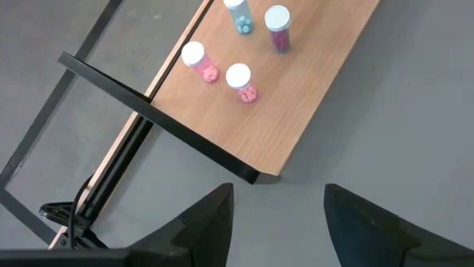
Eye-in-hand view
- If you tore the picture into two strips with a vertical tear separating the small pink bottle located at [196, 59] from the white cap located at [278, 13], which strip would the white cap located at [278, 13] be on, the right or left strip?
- Right.
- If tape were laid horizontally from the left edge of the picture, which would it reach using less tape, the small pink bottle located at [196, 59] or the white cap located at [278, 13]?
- The small pink bottle.
